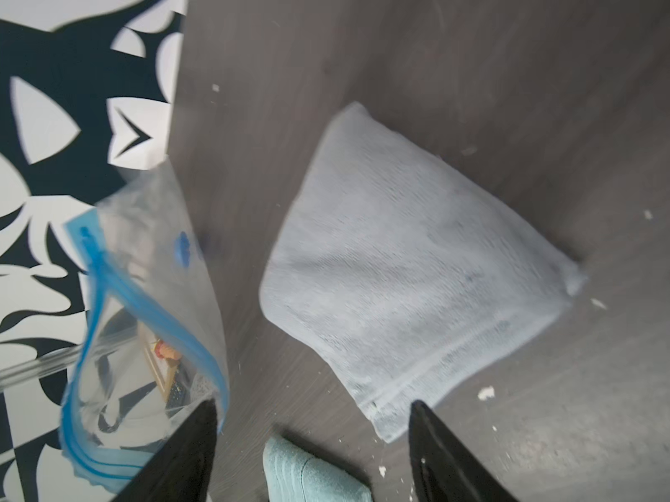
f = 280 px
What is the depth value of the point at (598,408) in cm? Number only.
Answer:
15.6
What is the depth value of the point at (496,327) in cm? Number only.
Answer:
15.9
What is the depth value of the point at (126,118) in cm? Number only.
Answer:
42.3
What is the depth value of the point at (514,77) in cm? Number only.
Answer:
15.5
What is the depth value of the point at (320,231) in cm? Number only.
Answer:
21.3
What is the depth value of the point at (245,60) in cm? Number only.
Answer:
29.2
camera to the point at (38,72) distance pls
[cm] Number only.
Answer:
32.8
